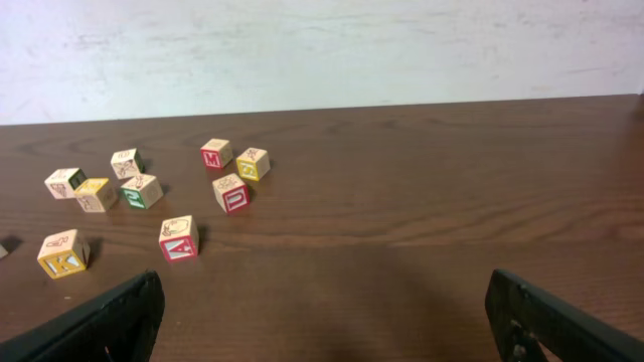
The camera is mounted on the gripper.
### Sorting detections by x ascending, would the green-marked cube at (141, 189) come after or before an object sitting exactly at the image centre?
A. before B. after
A.

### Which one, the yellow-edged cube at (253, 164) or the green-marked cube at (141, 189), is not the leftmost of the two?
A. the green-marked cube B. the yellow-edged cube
B.

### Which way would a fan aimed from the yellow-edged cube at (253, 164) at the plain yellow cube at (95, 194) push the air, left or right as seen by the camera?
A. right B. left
B.

